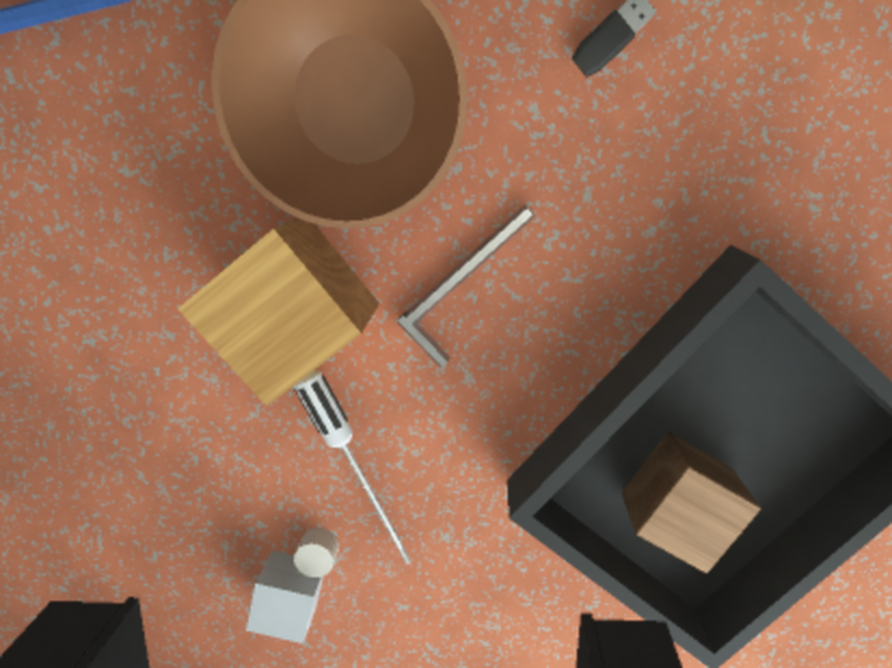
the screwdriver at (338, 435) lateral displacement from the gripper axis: left 55 millimeters
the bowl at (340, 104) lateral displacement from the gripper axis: left 46 millimeters
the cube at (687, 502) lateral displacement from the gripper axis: right 114 millimeters
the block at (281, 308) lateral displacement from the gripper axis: left 66 millimeters
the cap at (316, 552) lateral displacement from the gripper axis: left 70 millimeters
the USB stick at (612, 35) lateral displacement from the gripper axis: right 71 millimeters
